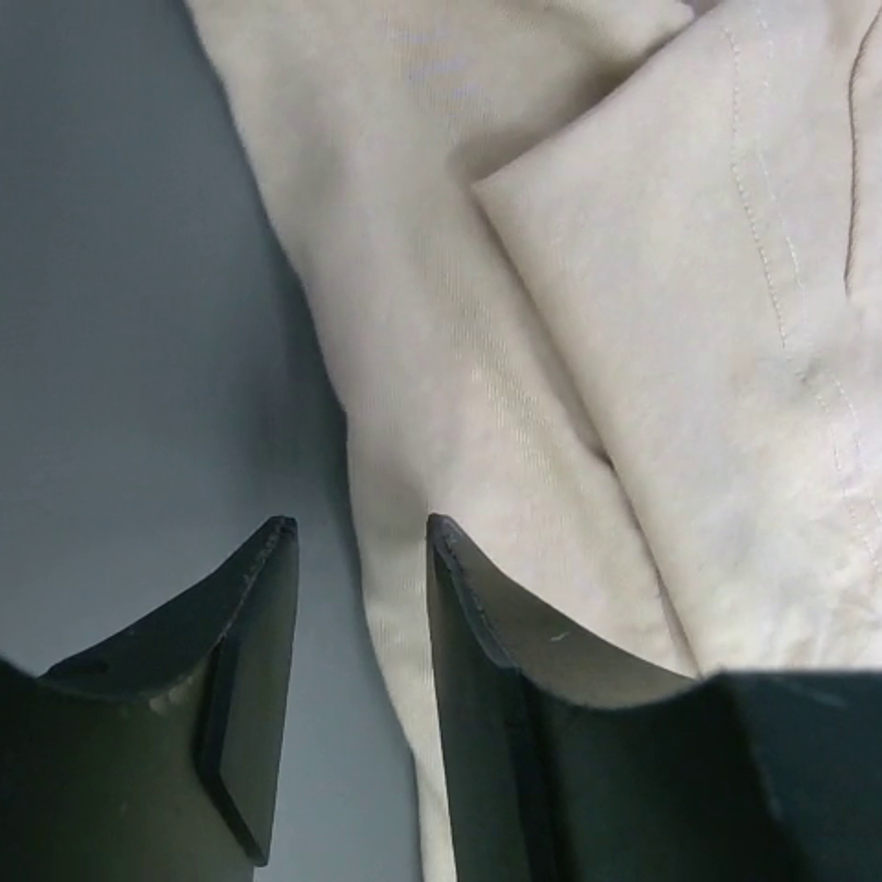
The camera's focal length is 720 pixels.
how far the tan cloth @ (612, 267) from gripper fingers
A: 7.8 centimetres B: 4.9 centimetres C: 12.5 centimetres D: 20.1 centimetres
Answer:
A: 7.8 centimetres
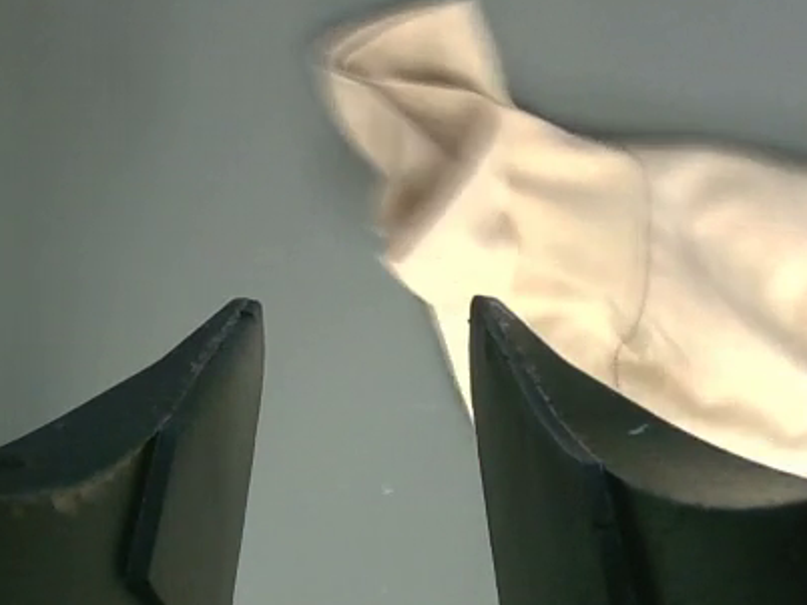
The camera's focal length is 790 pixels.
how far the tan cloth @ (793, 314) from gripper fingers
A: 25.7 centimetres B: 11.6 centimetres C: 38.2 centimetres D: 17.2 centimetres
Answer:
A: 25.7 centimetres
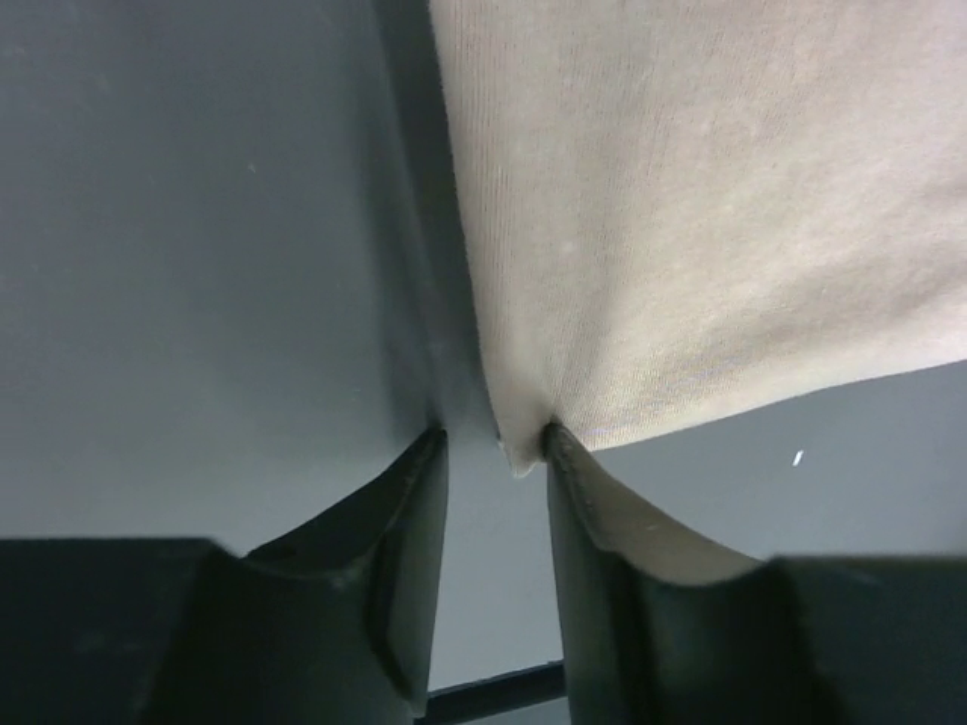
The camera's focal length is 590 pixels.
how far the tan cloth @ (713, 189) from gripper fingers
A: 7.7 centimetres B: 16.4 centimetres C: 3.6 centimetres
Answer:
A: 7.7 centimetres
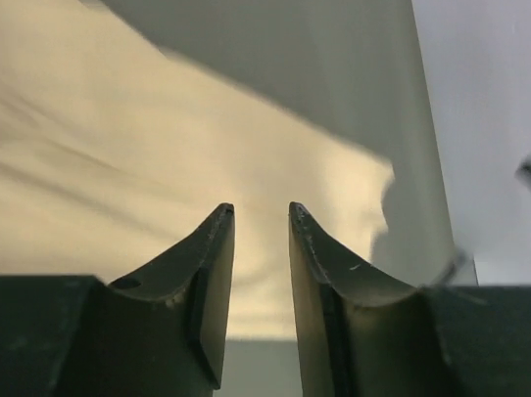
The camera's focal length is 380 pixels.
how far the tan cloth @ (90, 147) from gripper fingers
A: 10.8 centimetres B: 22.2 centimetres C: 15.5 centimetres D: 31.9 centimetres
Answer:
C: 15.5 centimetres
